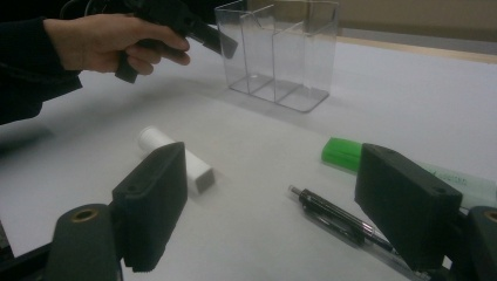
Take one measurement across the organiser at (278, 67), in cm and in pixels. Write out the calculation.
True size ≈ 13.2 cm
Opposite edges: (223, 56), (333, 56)
Size in pixels = 333 - 223 = 110 px
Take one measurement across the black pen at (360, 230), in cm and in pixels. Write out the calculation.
True size ≈ 1.5 cm
Opposite edges: (353, 243), (365, 222)
Size in pixels = √((365 - 353)² + (243 - 222)²) = 24 px
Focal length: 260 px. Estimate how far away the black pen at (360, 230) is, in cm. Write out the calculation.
Distance = focal length · true size / size in pixels = 260 · 1.5 / 24 = 16.2 cm
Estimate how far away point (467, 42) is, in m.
1.352
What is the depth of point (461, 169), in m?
0.201
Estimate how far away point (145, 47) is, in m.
0.313
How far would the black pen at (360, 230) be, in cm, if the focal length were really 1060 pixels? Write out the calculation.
Distance = focal length · true size / size in pixels = 1060 · 1.5 / 24 = 66.2 cm
